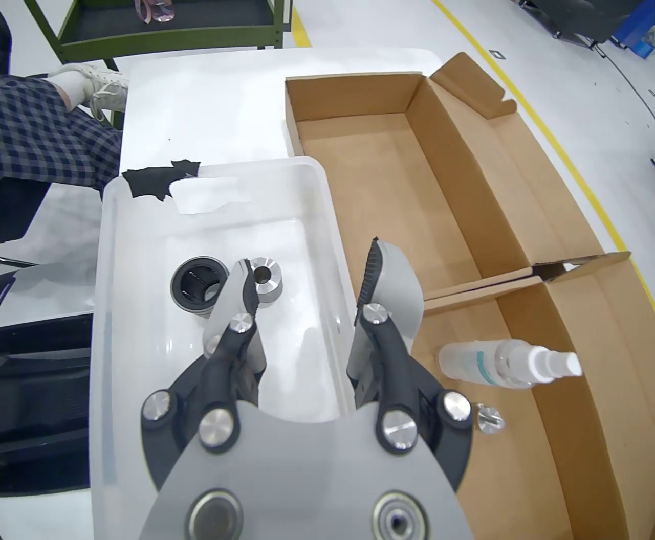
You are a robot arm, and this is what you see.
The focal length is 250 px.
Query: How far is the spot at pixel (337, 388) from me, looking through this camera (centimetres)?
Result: Somewhere near 26 centimetres.
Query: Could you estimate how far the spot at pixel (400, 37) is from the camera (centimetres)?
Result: It's about 164 centimetres away.
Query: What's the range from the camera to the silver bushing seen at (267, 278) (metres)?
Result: Depth: 0.25 metres.
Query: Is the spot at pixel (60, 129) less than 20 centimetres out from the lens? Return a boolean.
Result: false
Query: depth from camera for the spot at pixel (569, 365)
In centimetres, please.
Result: Roughly 14 centimetres.
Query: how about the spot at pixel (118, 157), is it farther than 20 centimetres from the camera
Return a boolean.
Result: true
